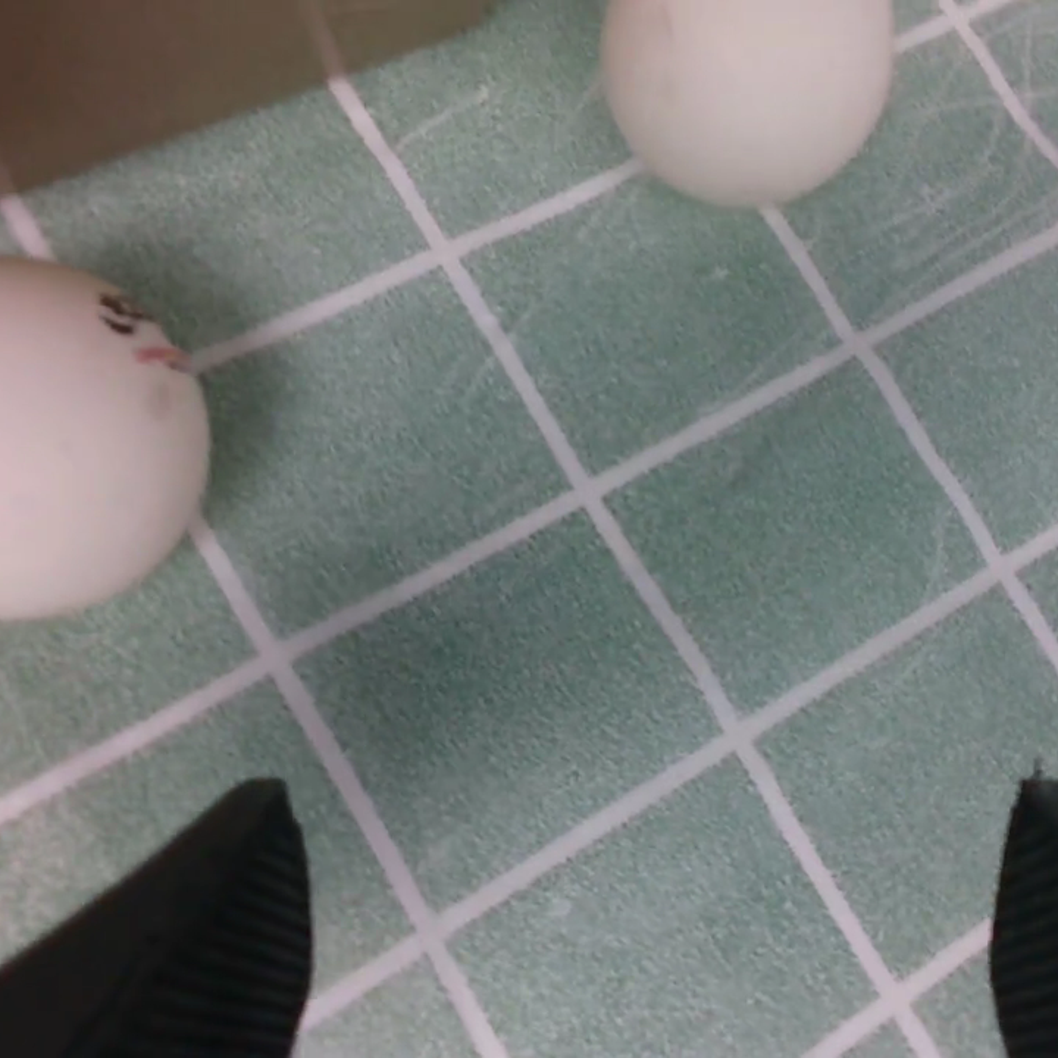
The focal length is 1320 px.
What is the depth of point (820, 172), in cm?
18.1
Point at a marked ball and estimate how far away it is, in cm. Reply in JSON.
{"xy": [9, 437], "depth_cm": 13.3}
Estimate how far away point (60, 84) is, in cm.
15.6
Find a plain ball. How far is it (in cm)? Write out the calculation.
Location: (750, 90)
Edges: (609, 103), (885, 103)
Span in pixels = 885 - 609 = 276 px
Actual span ≈ 3.8 cm
Depth = focal length · actual span / span in pixels = 1320 · 3.8 / 276 = 18.2 cm
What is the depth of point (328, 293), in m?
0.182
